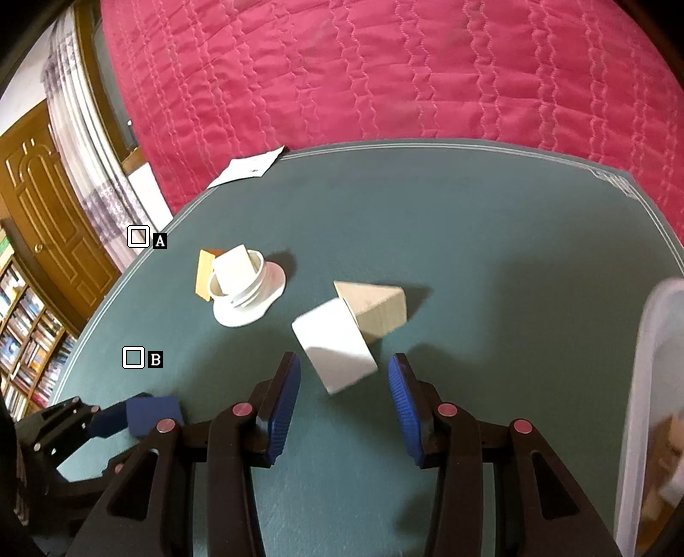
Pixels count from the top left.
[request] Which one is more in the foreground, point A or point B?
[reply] point B
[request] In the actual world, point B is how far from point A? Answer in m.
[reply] 1.922
